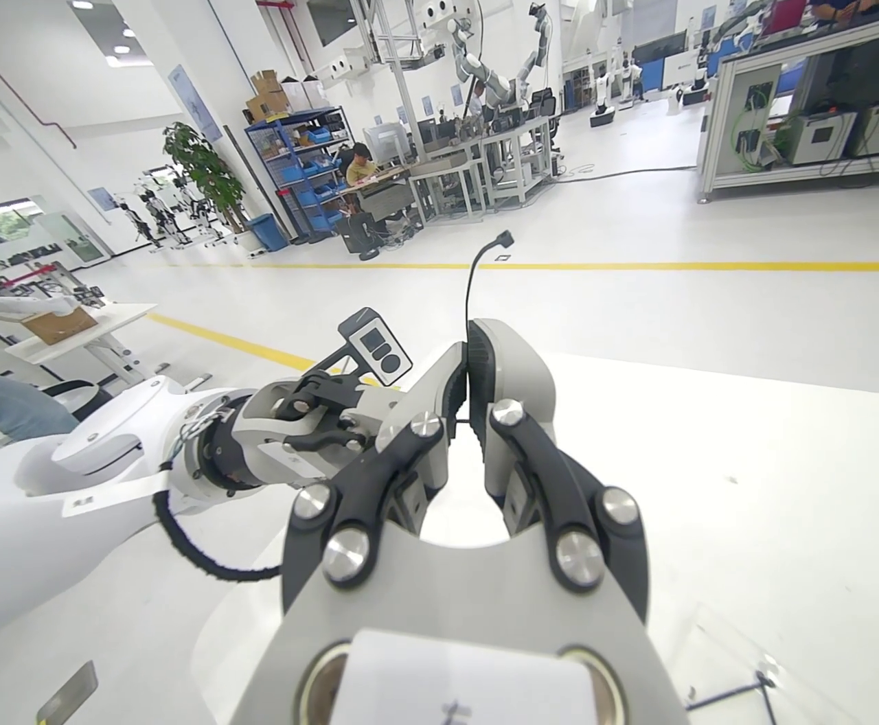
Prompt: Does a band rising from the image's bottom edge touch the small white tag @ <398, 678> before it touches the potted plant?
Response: yes

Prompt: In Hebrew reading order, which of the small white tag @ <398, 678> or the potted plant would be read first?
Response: the small white tag

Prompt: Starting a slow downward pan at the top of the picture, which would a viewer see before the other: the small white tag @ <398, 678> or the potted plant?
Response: the potted plant

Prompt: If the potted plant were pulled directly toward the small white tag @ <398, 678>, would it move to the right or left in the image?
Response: right

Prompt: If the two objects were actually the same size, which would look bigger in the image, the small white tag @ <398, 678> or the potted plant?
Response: the small white tag

